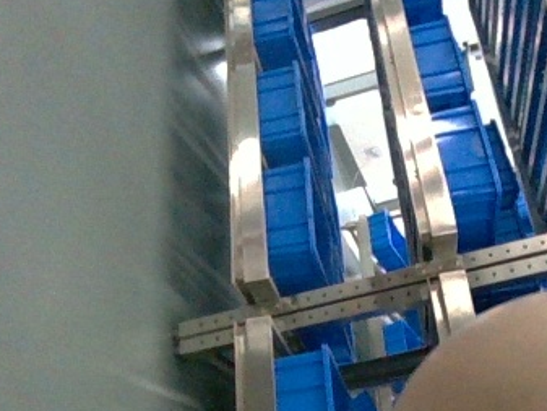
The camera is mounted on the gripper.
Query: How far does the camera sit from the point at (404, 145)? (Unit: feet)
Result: ~6.1 ft
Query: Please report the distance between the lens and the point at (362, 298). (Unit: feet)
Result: ~6.0 ft
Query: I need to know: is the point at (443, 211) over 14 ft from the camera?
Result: no
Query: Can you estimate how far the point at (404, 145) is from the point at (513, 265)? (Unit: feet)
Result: ~1.5 ft
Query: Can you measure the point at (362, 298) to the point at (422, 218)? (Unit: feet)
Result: ~0.9 ft
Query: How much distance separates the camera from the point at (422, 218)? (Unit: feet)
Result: ~5.8 ft
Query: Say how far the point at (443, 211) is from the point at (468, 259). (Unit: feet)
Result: ~0.6 ft
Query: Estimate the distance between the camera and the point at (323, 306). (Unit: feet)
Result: ~6.1 ft
